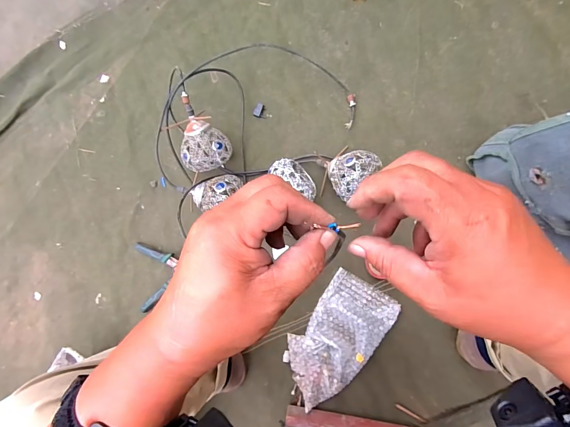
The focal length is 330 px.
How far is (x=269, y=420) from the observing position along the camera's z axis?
26.40 inches

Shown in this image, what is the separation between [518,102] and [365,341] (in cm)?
57.3

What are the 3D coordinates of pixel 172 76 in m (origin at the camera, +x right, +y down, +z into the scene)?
(-0.253, -0.308, 0.730)

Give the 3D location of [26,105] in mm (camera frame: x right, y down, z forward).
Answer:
(-649, -273, 820)

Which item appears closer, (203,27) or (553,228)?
(553,228)

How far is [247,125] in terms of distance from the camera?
0.725 meters

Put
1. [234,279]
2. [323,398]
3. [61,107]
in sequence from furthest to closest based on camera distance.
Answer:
[61,107] → [323,398] → [234,279]

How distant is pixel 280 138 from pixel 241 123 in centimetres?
9.2

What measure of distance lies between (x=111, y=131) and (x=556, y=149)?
33.57 inches

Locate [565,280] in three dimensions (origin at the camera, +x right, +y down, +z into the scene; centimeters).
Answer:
(14.8, 3.5, 17.2)

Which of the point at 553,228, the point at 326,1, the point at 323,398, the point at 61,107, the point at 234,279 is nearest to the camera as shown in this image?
the point at 234,279

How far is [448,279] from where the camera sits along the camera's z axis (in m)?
0.180

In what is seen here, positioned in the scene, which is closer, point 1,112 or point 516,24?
point 516,24

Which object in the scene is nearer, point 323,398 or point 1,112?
point 323,398

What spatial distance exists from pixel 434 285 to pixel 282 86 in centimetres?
64.1

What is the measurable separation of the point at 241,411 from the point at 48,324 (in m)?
0.487

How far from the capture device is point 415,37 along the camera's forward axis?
693 mm

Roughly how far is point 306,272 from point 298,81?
62.7 cm

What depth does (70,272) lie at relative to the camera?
76.0cm

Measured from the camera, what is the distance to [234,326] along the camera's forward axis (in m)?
0.185

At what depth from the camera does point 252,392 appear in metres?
0.682

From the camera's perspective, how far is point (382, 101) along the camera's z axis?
0.698 metres

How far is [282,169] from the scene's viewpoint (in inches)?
24.41
